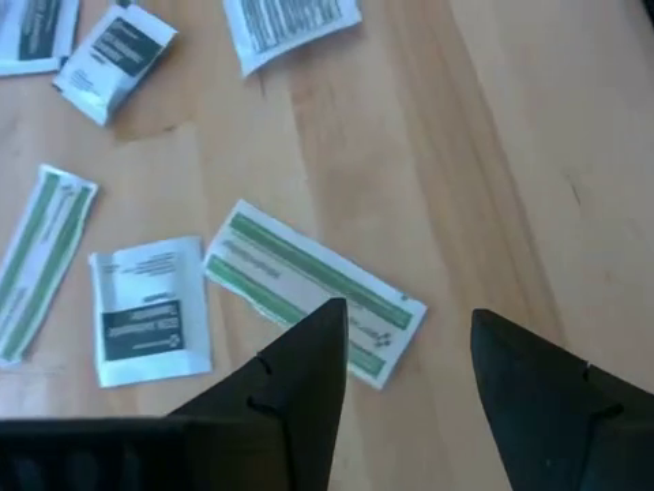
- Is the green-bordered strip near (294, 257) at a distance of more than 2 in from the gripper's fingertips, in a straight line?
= yes
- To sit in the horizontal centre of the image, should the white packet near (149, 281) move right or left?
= right
